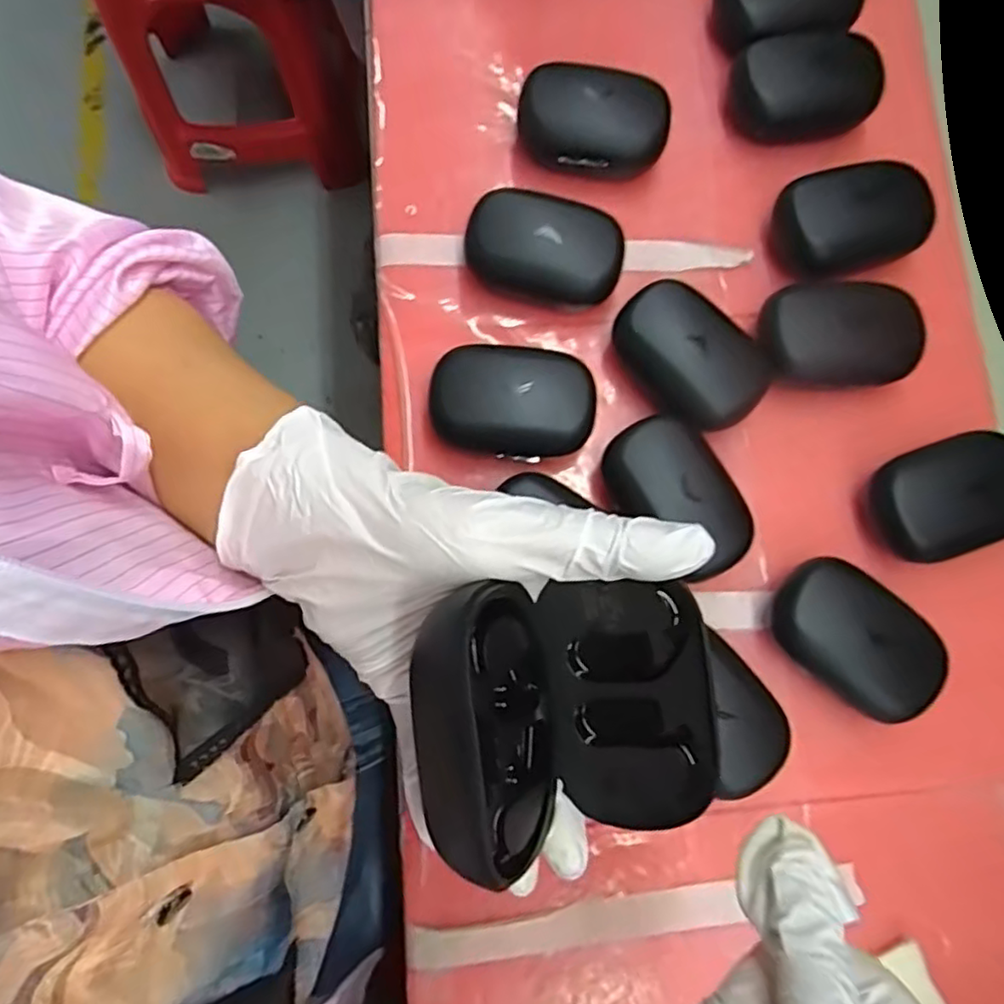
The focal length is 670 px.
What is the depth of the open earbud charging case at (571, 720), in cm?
20.8
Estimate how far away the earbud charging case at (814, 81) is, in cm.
39.8
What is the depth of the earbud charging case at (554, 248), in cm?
37.3
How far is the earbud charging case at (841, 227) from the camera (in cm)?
38.3
